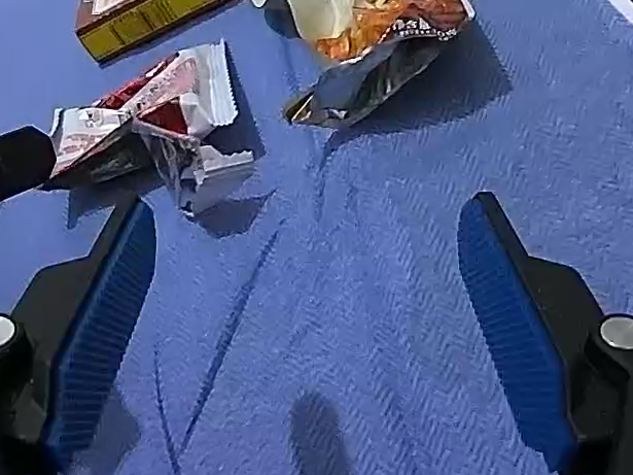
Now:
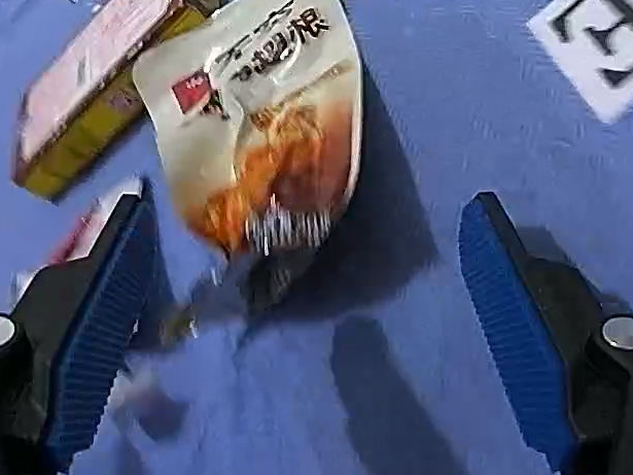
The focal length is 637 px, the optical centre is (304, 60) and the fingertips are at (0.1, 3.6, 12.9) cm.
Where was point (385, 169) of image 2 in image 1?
[468, 38]
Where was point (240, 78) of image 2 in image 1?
out of view
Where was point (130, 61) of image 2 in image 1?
out of view
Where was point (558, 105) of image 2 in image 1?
[598, 11]
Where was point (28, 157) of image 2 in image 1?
[99, 14]
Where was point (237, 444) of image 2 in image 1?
[313, 239]
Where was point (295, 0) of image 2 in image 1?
out of view
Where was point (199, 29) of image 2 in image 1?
out of view
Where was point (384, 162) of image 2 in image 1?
[468, 34]
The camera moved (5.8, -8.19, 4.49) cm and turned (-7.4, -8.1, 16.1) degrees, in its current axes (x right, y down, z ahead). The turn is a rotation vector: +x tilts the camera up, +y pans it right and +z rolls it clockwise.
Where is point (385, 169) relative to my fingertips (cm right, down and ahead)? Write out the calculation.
Match in image 1: (468, 38)
Lens distortion: small
Corrected for the turn = (468, 38) rotated by (7.4, 8.1, -16.1) degrees = (546, -108)
Shift in y = -108 − 169 = -277 px
Pixels from centre = -108 − 60 = -168 px
Depth = (focal length × move down − pixels from centre × move ahead) ÷ shift = (637 × (-8.19) − (-168) × 4.49) ÷ (-277) = (-5217.03 − (-754.32)) ÷ (-277) = -4462.71 ÷ (-277) = 16.1 cm
Right of the camera = (x − centre x) × depth ÷ focal length = (385 − 304) × 16.1 ÷ 637 = 2.0 cm
Down from the camera = (y − centre y) × depth ÷ focal length = (169 − 60) × 16.1 ÷ 637 = 2.8 cm
From the fingertips = (right, down, depth) − fingertips = (2.0, 2.8, 16.1) − (0.1, 3.6, 12.9) = (1.9, -0.8, 3.2) cm
Would closing now pinch that exact spot? no
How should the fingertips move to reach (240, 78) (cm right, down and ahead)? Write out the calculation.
Match in image 1: out of view, so can't triangulate
Estimated depth ≈ 20.1 cm
Right of the camera = (x − centre x) × depth ÷ focal length = (240 − 304) × 20.1 ÷ 637 = -2.0 cm
Down from the camera = (y − centre y) × depth ÷ focal length = (78 − 60) × 20.1 ÷ 637 = 0.6 cm
From the fingertips = (right, down, depth) − fingertips = (-2.0, 0.6, 20.1) − (0.1, 3.6, 12.9) = (-2.1, -3.0, 7.2) cm
Would closing now pinch that exact spot? no
